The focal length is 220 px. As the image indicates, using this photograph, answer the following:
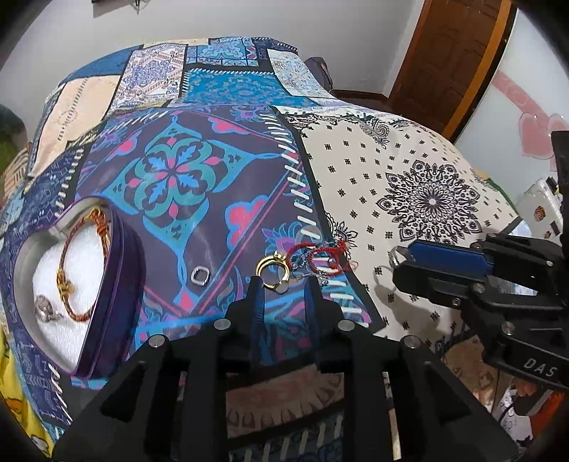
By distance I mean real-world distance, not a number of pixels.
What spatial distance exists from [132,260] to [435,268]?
0.16 metres

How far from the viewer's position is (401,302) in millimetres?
133

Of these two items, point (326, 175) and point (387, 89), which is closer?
point (326, 175)

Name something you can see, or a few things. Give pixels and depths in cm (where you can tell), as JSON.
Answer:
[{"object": "small square silver ring", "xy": [199, 274]}, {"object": "gold-and-red braided cord bracelet", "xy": [83, 259]}, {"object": "stone", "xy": [44, 307]}, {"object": "patchwork bedspread", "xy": [408, 160], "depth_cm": 20.2}, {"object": "gold hoop rings", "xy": [271, 272]}]

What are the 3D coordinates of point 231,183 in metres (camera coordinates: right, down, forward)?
(-0.037, -0.031, 0.145)

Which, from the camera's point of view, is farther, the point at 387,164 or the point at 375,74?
the point at 375,74

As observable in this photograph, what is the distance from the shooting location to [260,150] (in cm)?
16.0

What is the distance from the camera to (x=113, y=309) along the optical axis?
0.08 m

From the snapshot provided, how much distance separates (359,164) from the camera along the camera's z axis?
192 mm

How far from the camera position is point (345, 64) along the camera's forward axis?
52.22 inches

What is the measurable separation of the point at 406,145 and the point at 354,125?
0.06 meters

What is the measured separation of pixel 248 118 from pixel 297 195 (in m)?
0.10

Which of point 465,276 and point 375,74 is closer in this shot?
point 465,276

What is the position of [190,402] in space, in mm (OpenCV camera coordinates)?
(-26, 48, 42)

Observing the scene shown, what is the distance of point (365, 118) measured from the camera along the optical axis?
24.1 cm

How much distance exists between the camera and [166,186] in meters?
0.13

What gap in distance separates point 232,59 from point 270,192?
51.7cm

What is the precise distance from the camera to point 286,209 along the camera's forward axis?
0.499 ft
